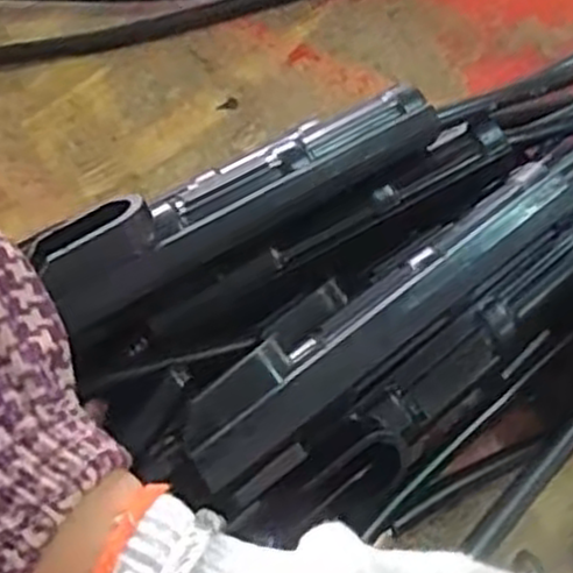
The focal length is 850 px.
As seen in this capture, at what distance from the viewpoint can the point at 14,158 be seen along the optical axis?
404 mm

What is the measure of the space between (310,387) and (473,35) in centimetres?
24.1

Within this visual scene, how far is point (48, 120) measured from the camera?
0.411m

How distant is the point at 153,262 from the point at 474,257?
0.348 ft

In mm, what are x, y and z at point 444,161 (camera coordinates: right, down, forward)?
(63, -50, 332)

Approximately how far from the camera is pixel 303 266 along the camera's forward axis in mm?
315

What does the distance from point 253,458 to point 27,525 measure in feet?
0.238

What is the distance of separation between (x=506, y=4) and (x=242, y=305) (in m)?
0.234

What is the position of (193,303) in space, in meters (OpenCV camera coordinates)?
(-0.033, 0.005, 0.311)

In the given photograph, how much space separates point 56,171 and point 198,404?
0.181 meters

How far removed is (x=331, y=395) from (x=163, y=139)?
0.185 m

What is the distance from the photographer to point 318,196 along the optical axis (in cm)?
30.5

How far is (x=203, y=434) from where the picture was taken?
0.262 metres

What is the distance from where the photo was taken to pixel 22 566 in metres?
0.210

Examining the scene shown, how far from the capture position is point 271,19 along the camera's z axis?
1.402 feet

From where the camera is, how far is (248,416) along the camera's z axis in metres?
0.264

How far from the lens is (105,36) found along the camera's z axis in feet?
1.390

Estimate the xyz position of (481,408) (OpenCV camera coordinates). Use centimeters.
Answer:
(7.6, 4.6, 33.2)
